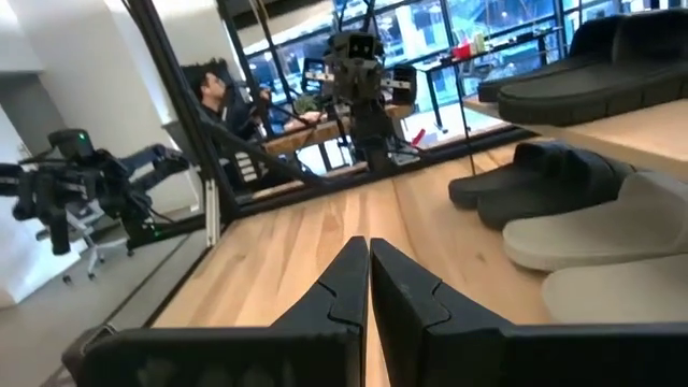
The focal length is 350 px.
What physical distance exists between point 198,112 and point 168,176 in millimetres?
311

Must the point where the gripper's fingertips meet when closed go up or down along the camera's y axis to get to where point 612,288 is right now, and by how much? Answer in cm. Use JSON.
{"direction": "down", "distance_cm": 6.0}

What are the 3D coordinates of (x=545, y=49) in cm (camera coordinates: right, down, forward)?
(249.9, -176.7, 428.4)

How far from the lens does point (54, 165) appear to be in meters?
0.669

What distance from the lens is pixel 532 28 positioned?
4.215 meters

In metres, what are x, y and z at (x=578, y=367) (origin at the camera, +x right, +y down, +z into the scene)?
(0.025, 0.018, 0.037)

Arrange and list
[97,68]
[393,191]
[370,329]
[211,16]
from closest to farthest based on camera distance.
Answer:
[370,329] → [393,191] → [97,68] → [211,16]

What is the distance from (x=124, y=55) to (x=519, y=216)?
4116 mm

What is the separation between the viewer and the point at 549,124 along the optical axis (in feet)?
0.948

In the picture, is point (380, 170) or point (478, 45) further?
point (478, 45)

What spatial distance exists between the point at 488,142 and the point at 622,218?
1.367ft

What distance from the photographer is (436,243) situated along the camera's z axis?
466 millimetres

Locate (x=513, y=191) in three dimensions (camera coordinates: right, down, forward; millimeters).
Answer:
(233, -2, 478)

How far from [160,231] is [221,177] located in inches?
8.55

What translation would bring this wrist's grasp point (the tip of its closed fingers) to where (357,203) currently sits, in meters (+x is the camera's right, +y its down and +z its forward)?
(0.018, 0.002, 0.582)

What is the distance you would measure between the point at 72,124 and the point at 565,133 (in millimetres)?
4486

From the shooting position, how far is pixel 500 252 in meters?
0.407

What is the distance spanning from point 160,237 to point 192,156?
0.229 m

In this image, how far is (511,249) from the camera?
0.366 metres

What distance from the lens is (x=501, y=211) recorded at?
0.441 meters

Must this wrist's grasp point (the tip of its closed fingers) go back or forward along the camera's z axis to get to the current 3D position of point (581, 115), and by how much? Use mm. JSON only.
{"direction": "forward", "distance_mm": 170}

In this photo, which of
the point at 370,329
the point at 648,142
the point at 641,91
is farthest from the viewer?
the point at 370,329

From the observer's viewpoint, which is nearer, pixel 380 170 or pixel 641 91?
pixel 641 91

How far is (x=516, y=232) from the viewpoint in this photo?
0.382 meters

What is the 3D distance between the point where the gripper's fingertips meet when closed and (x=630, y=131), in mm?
239

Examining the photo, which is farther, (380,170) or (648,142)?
(380,170)

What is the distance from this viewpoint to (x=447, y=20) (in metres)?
4.246
